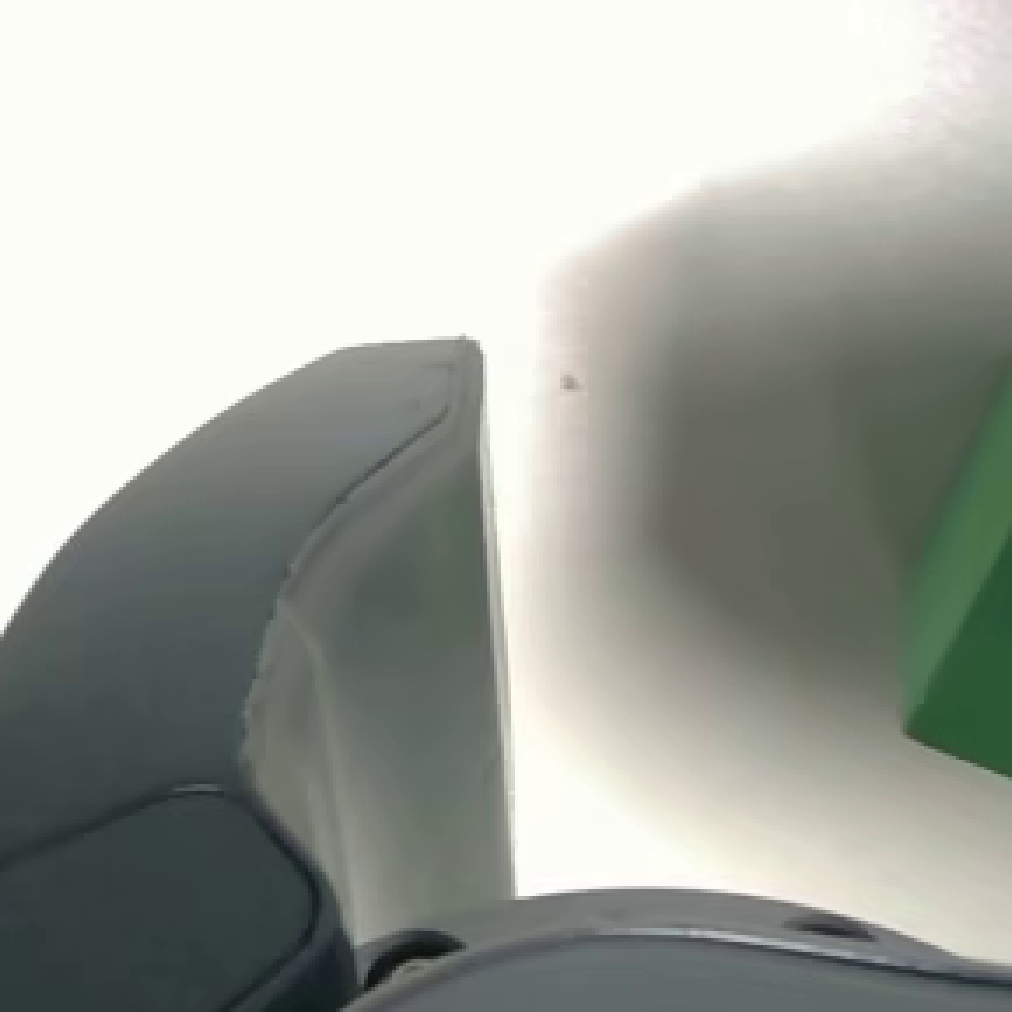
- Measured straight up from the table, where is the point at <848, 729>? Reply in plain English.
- Its height is 0.0 centimeters.
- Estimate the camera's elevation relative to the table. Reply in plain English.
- The camera is at 18.5 centimeters.
